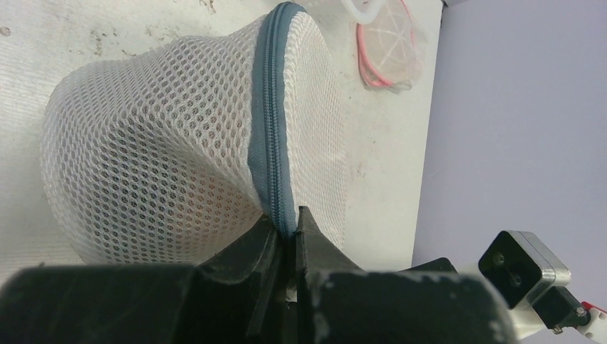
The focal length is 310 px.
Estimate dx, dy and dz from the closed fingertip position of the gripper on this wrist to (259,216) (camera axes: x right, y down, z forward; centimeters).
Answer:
(-1.3, 0.0, -1.8)

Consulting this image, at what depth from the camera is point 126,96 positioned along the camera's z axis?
0.413 ft

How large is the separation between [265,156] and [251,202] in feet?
0.09

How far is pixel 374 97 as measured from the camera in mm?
585

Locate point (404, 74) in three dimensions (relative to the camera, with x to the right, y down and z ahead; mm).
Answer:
(189, -188, 570)

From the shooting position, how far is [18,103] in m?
0.24

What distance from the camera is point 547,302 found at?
0.19 meters

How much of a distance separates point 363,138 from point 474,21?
498mm

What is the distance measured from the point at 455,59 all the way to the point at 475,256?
0.49 metres

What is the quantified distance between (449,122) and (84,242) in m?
0.80

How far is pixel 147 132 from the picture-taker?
0.12 metres

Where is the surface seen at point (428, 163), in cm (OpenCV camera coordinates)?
(32.4, -3.3, 79.2)

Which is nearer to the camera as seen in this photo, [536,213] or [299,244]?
[299,244]

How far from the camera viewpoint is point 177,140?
0.12 meters

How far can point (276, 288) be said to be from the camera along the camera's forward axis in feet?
0.30

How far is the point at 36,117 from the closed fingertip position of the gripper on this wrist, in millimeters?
247

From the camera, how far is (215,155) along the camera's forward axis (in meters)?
0.11

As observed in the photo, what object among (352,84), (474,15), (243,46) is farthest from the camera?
(474,15)

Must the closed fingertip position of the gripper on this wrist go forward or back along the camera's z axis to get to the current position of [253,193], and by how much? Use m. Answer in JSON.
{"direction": "back", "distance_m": 0.037}

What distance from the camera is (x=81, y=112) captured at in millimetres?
132

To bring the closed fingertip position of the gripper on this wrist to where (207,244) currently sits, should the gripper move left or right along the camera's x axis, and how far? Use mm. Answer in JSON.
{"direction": "left", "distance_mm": 37}

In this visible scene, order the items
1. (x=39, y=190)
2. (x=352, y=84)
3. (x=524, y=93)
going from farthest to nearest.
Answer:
(x=524, y=93) > (x=352, y=84) > (x=39, y=190)

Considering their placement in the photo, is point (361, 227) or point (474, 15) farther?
point (474, 15)

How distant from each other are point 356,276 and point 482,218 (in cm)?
76.6

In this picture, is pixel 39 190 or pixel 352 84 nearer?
pixel 39 190

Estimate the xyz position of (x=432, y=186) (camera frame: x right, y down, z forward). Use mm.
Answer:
(328, 27, 774)

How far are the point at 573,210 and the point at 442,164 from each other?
26.9 cm
